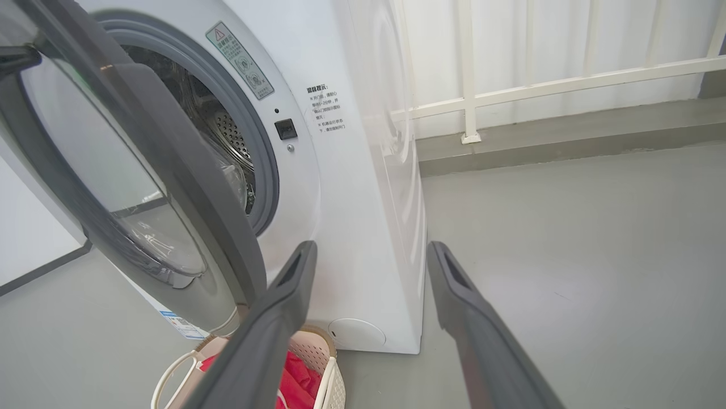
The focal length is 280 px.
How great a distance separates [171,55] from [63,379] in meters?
0.97

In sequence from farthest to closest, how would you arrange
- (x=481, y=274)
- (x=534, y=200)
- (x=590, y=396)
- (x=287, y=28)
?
(x=534, y=200), (x=481, y=274), (x=590, y=396), (x=287, y=28)

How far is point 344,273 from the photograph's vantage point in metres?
0.42

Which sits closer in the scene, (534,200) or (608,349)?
(608,349)

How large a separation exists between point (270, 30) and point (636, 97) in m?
1.36

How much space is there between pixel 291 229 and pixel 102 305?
39.34 inches

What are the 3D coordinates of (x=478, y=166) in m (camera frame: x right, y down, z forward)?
(0.443, -0.137, 1.026)

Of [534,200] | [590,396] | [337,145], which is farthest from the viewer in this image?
[534,200]

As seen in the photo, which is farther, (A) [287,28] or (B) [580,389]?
(B) [580,389]

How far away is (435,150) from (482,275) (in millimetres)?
575

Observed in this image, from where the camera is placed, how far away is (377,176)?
1.057 feet

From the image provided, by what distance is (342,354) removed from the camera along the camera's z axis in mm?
569

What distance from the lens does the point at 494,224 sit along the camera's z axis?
2.601 feet

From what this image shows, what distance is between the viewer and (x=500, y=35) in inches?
36.48

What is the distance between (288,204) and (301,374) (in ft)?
0.97

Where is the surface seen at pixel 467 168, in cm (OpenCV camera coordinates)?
(40.5, -13.2, 103.9)

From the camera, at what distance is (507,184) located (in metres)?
0.93

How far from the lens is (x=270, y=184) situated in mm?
376

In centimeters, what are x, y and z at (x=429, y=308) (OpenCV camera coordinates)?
(15.1, 22.7, 59.9)

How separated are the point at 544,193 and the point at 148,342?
123.9 centimetres

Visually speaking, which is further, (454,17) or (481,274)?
(454,17)

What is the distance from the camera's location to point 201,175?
0.662 ft

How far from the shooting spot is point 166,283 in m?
0.45
